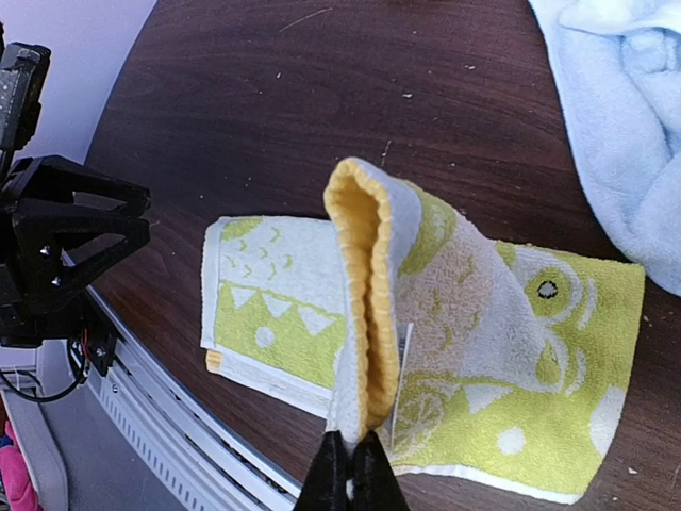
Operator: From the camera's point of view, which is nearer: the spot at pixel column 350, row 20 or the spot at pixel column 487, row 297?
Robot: The spot at pixel column 487, row 297.
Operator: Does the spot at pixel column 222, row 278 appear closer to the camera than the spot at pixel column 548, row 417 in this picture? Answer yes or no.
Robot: No.
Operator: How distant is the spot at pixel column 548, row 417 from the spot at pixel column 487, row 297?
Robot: Around 76 mm.
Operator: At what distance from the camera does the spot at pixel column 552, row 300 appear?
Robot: Around 159 mm.
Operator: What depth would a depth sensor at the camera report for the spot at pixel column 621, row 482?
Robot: Around 138 mm.
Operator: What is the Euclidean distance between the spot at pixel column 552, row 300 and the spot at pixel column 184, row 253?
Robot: Around 291 mm.
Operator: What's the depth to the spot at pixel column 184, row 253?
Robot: Around 306 mm.
